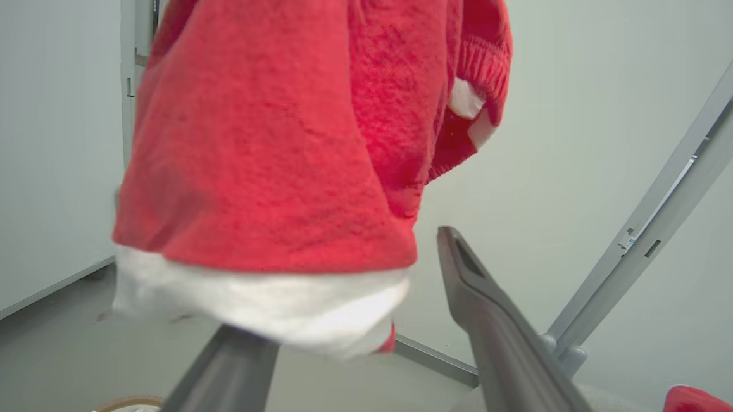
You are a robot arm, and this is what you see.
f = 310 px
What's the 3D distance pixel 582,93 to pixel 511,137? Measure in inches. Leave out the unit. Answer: 4.8
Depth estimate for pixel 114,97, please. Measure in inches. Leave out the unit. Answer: 21.7
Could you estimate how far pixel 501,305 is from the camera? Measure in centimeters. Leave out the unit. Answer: 7.2
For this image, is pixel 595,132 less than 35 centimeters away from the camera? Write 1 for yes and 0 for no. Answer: 0
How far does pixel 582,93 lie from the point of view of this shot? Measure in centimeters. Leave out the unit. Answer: 49.4
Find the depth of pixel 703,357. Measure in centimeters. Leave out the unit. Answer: 56.8
